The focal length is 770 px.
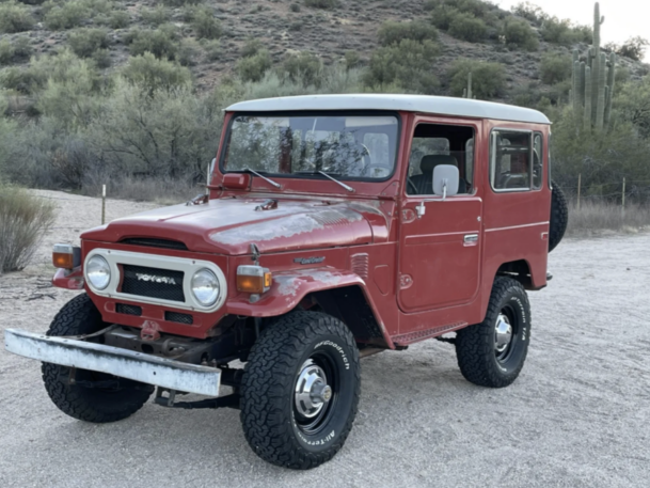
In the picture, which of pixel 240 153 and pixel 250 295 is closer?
pixel 250 295

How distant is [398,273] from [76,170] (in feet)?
67.8

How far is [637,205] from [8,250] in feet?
54.4

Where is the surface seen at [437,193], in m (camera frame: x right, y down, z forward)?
(0.77, -0.34, 5.25)

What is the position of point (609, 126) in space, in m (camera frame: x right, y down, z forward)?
(8.96, -3.69, 24.14)

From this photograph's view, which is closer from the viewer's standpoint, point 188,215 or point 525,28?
point 188,215

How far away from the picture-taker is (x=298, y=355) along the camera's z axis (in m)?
4.09

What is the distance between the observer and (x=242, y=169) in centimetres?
560

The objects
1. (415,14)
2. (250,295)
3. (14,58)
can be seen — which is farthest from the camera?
(415,14)

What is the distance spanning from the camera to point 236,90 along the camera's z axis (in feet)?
91.1

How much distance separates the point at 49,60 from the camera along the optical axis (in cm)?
3903

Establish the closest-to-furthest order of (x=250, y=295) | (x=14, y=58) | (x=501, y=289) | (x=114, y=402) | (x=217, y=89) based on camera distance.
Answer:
1. (x=250, y=295)
2. (x=114, y=402)
3. (x=501, y=289)
4. (x=217, y=89)
5. (x=14, y=58)

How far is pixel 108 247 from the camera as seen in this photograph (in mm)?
4503

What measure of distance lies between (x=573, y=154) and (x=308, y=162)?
58.0ft

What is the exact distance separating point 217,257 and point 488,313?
2.63 meters

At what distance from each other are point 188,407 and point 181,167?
62.6 ft

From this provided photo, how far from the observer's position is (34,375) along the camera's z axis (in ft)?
20.4

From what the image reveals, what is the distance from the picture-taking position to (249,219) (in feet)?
14.5

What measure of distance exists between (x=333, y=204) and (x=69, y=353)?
187 centimetres

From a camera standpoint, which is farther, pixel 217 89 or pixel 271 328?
pixel 217 89

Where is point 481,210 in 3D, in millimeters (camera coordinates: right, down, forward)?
(1161, -245, 5674)

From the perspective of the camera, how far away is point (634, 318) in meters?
8.83

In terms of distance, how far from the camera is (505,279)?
6.18m
